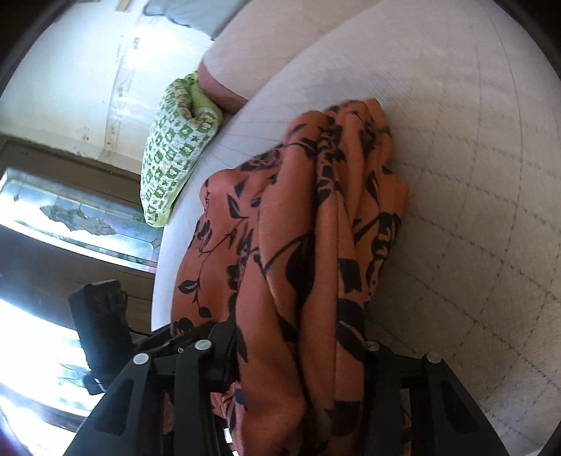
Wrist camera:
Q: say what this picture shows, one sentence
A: A wrist camera view of a black gripper at a rust-brown cloth with a dark leaf print, bunched up on a pale quilted bed.
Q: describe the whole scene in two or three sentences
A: A fisheye view looks over a bed with a pale quilted cover, with a crumpled rust-brown leaf-print cloth in the middle and black gripper parts along the bottom. A green and white patterned cushion sits near the far edge of the bed. Bright light comes in on the left, next to a pale wall.
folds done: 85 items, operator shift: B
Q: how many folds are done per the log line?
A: 85 items
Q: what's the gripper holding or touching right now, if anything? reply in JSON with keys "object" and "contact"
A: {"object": "rust-brown cloth with dark leaf print", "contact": true}
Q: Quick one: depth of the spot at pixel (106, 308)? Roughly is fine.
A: I'd estimate 16cm.
